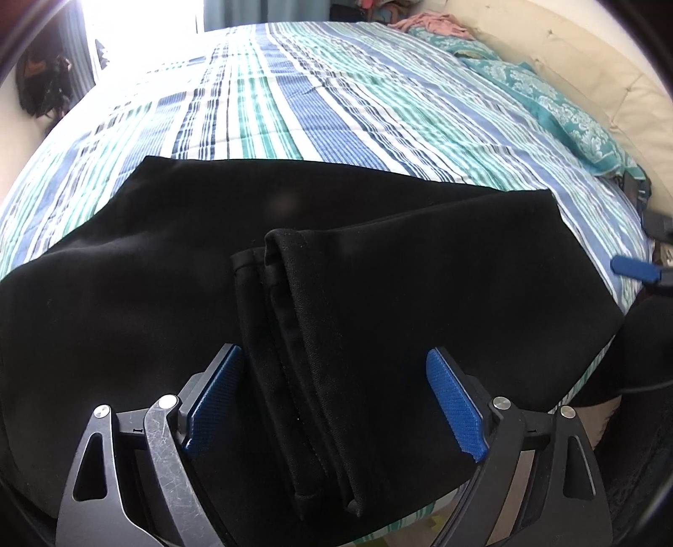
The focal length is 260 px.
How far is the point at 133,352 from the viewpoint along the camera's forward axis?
9.8 cm

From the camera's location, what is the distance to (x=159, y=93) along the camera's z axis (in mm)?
310

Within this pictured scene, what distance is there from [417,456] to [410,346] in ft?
0.178

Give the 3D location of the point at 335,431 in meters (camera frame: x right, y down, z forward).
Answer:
(0.001, 0.056, 0.084)

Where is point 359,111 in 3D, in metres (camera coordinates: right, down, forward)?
(0.033, -0.215, 0.284)

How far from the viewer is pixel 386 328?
0.388ft

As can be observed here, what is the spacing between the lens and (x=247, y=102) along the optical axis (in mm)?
275

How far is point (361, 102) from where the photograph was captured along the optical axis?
0.992 ft

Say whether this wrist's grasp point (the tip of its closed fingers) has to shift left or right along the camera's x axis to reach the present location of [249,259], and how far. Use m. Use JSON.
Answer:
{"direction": "left", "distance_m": 0.041}

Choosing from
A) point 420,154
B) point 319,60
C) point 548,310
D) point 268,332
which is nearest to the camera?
point 268,332

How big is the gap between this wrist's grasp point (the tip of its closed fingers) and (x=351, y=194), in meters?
0.093

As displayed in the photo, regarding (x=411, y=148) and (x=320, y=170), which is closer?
(x=320, y=170)

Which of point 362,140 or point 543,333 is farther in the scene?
point 362,140

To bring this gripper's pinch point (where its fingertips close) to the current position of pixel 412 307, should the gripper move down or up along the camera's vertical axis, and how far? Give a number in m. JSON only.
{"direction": "up", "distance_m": 0.020}

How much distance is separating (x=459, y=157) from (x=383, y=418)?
279 mm

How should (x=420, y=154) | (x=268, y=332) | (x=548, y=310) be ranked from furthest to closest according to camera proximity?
(x=420, y=154), (x=548, y=310), (x=268, y=332)

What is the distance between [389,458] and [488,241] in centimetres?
13.7

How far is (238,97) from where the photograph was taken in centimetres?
28.2

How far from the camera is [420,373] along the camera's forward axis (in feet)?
0.370

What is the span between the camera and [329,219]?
151 mm

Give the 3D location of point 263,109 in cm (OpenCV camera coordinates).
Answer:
(-8.5, -20.8, 26.2)

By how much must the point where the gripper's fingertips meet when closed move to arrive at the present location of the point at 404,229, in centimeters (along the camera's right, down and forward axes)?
(3.9, -6.2, 0.7)

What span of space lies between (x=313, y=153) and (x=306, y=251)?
14.3 centimetres

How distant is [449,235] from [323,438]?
0.410 feet

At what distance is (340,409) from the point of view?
0.088 meters

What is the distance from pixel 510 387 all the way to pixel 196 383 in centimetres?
15.5
